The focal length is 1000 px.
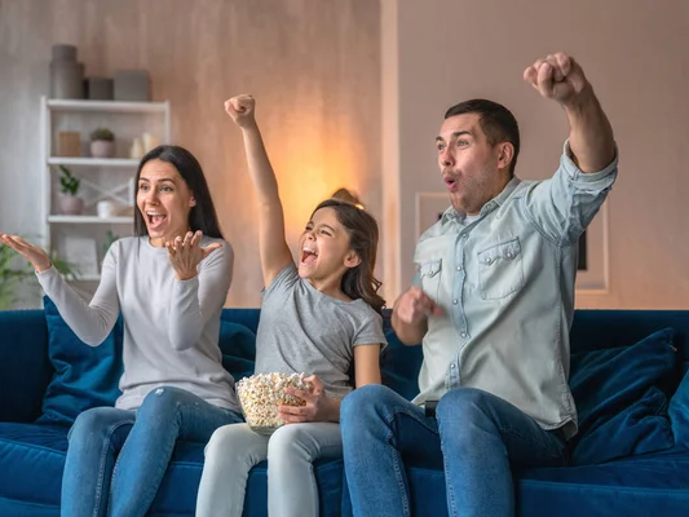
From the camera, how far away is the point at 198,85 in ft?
20.1

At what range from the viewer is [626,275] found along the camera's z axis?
5.80 metres

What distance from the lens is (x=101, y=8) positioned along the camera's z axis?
6.06 m

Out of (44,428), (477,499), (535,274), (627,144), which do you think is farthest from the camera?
(627,144)

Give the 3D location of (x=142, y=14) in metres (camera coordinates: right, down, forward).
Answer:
(-1.24, -1.49, 6.10)

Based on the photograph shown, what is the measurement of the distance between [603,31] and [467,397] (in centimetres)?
438

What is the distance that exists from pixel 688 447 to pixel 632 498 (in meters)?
0.48

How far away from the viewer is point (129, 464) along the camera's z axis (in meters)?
2.09

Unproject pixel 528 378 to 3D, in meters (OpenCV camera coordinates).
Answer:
(0.38, 0.25, 2.10)

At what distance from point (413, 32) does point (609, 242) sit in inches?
64.7

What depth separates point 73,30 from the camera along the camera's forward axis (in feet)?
19.7

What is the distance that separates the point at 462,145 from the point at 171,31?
424cm

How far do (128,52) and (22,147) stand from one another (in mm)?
859

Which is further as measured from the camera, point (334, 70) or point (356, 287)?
point (334, 70)

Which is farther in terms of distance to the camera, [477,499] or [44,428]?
[44,428]

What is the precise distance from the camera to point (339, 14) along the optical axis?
6336 mm

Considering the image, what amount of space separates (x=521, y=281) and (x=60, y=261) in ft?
12.7

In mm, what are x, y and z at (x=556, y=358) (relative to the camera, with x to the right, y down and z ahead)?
(449, 212, 2125)

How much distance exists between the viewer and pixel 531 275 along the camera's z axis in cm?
215

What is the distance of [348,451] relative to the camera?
1.94 meters

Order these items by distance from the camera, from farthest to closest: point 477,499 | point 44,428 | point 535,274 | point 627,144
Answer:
point 627,144 → point 44,428 → point 535,274 → point 477,499

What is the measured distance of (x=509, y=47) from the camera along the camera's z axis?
18.7ft

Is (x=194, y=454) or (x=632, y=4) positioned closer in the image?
(x=194, y=454)
